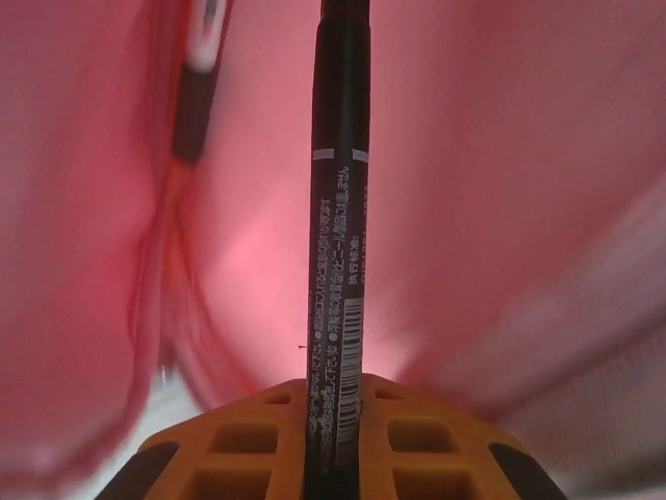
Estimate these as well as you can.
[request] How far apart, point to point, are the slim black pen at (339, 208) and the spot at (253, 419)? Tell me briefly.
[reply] Estimated: 4.1 centimetres.
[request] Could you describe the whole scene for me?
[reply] A black pen or marker with white Japanese text and a barcode stands upright in the middle, between orange gripper fingers. Soft pink material surrounds it, with light glowing through. A blurry object with white, black and orange-red parts is at the upper left.
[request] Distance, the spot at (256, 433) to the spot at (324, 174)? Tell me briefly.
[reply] My estimate is 4.7 centimetres.
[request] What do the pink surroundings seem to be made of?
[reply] Soft fabric or a similar flexible material
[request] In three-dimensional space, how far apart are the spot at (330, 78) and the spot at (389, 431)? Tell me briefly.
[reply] About 5.8 centimetres.
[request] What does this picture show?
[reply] It shows a close-up of a black pen or marker with printed labels between orange gripper fingers, against a blurry pink background.
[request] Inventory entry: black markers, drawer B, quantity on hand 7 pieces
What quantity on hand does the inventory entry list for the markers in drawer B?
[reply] 7 pieces
